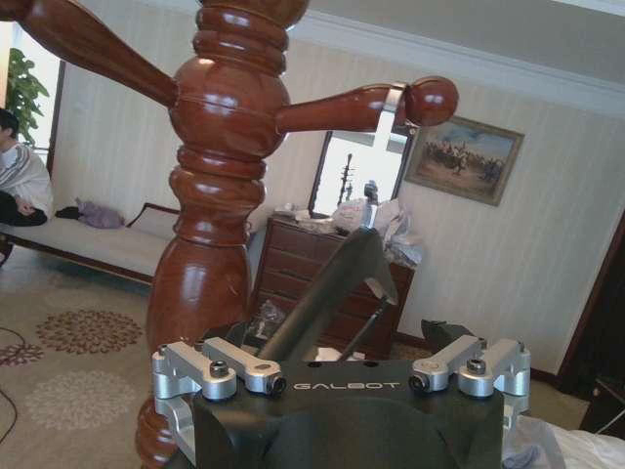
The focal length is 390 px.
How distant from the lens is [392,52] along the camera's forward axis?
10.198 feet

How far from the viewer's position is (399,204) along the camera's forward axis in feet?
9.925

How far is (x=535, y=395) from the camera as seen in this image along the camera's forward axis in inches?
121.65

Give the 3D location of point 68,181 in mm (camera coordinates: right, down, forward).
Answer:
(-2265, -528, 3505)

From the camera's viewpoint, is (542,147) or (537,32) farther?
(542,147)

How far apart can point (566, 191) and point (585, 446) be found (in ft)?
7.759

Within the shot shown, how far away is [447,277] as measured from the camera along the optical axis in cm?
336.7

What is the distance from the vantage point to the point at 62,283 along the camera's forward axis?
9.474ft

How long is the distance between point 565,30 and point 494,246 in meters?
1.640

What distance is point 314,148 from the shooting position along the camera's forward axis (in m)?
3.252

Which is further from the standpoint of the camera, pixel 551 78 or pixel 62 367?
pixel 551 78

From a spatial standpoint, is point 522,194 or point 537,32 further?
point 522,194

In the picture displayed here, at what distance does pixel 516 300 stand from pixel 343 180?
1.837 m

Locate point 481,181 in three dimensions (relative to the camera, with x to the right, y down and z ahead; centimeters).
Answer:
(139.0, -48.0, 320.5)

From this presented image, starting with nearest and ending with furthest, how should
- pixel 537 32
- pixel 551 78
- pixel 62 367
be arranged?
1. pixel 62 367
2. pixel 537 32
3. pixel 551 78

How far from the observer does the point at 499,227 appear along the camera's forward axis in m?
3.260

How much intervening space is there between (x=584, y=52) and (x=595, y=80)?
21.58 inches

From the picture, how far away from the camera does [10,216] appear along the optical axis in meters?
2.698

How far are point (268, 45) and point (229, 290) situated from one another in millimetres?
179

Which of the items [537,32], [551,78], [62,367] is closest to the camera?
[62,367]

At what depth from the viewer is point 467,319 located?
3398mm

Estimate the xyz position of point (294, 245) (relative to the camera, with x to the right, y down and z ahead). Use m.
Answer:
(-0.158, 0.052, 2.933)

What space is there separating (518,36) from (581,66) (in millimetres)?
638
